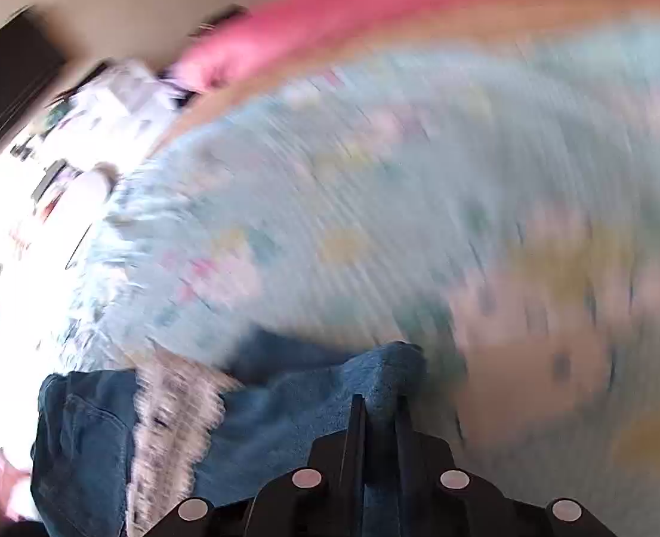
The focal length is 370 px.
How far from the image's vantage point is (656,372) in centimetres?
9.0

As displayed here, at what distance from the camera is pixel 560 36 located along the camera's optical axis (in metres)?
0.270

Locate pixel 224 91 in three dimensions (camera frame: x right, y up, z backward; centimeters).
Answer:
(-26.1, 42.5, -78.1)

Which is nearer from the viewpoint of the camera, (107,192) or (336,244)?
(336,244)

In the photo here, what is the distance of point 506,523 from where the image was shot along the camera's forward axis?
0.052 meters

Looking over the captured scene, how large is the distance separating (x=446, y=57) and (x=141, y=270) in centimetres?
39.8

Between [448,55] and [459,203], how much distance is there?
220 millimetres

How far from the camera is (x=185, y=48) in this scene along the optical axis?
1.892 meters

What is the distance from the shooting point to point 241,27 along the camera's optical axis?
0.655m

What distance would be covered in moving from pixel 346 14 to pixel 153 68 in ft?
5.861

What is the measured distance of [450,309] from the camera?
158 mm

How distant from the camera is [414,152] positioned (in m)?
0.244

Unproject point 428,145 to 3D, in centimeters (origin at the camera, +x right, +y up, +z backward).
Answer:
(6.6, 8.8, -24.1)

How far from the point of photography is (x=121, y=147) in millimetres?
1380

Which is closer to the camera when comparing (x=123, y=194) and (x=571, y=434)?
(x=571, y=434)

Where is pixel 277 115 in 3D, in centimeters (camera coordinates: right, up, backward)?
(-7.2, 19.8, -44.4)

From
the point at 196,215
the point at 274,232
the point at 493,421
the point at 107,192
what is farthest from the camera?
the point at 107,192

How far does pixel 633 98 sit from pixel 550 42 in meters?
0.141

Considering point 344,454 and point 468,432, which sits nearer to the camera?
point 344,454

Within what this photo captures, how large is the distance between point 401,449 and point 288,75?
24.60 inches

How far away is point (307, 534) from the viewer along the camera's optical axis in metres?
0.060

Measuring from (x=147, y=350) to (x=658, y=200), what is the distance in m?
0.377

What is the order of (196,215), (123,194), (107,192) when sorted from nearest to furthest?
1. (196,215)
2. (123,194)
3. (107,192)
